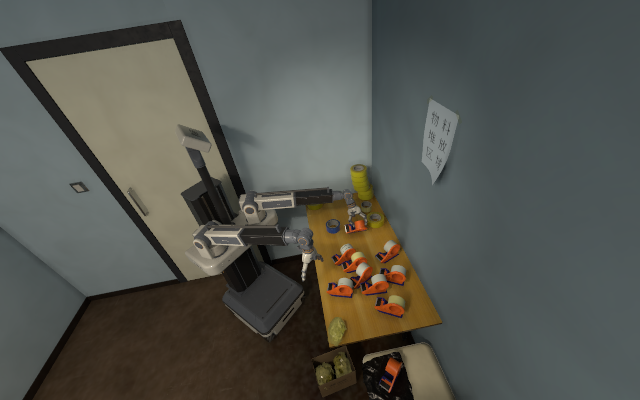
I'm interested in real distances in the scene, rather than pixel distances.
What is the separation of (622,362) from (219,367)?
2212 mm

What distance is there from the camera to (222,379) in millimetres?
1910

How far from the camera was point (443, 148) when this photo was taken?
102.7 cm

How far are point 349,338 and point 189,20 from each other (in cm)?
189.0

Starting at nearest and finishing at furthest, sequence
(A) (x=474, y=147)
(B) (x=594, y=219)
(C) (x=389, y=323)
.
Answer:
(B) (x=594, y=219) → (A) (x=474, y=147) → (C) (x=389, y=323)

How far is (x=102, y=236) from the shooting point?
2.166 m

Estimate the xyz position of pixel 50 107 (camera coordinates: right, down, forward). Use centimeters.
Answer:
(-160.4, -55.0, 154.6)

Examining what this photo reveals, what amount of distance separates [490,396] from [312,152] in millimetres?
1664

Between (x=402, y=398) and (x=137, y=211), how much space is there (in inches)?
87.47

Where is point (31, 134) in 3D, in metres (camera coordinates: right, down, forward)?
(-1.803, -0.409, 1.624)

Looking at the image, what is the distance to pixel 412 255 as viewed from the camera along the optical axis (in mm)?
1601

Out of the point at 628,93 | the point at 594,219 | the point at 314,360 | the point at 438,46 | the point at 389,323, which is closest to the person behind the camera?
the point at 628,93

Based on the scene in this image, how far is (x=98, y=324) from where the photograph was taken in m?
2.391

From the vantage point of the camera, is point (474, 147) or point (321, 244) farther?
point (321, 244)

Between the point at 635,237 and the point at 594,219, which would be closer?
the point at 635,237

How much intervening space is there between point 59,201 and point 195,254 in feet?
4.079

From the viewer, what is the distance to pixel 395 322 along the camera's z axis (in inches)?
54.01

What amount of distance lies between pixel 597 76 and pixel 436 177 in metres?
0.606

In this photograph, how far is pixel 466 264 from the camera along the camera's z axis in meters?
1.026

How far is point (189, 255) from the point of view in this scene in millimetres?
1610

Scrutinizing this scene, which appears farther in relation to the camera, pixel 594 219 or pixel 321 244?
pixel 321 244

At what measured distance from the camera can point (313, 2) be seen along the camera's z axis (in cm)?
143.7

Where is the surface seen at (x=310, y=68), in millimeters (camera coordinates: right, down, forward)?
(-60, -828, 1635)
